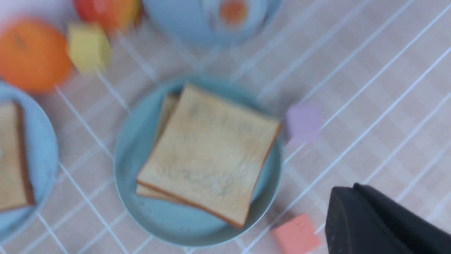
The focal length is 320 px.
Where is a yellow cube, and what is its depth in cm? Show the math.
Position in the image: (88, 47)
Edge pixels: (89, 23), (89, 73)
Size in pixels = 73 - 23 = 50 px
Real size ≈ 5.7 cm
Depth = focal length × real size / size in pixels = 320 × 5.7 / 50 = 36.5 cm
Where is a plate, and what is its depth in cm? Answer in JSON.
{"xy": [140, 200], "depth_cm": 33.3}
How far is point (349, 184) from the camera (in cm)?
35.2
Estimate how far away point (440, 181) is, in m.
0.358
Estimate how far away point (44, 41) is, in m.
0.326
